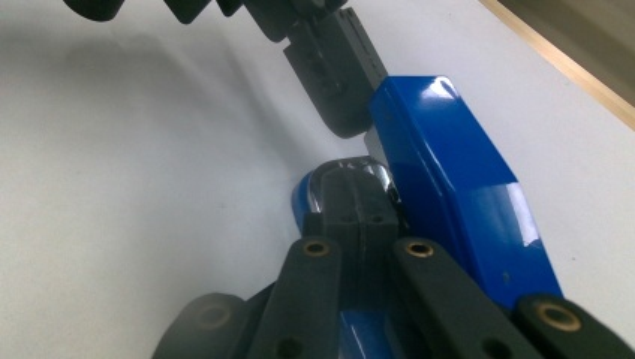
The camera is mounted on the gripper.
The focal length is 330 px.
The estimated depth of the spot at pixel (491, 219) from the camera is 6.7 cm.
The estimated depth of the spot at pixel (325, 156) from the camera is 15.3 cm.
The estimated depth of the spot at pixel (253, 72) from the camera is 17.9 cm.
